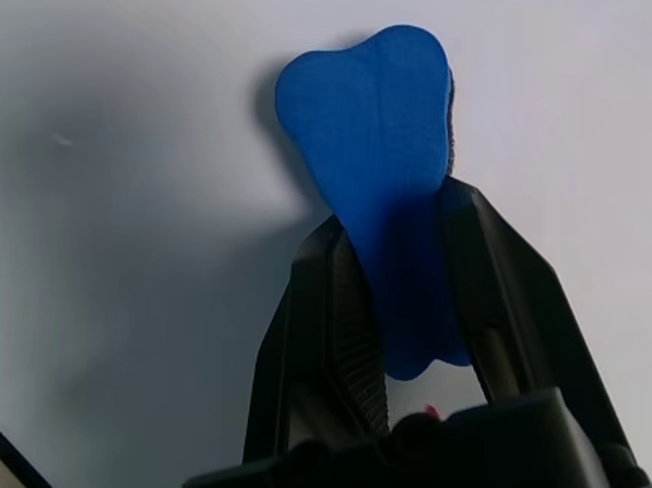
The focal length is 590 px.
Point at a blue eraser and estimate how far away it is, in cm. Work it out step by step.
Pixel: (362, 110)
Endpoints: (350, 49), (446, 360)
Size in the image = √((446 - 350)² + (360 - 49)²) = 325 px
True size ≈ 7.2 cm
Depth = focal length × true size / size in the image = 590 × 7.2 / 325 = 13.1 cm
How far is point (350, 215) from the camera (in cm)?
12.8
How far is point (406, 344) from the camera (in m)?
0.131
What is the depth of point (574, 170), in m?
0.159
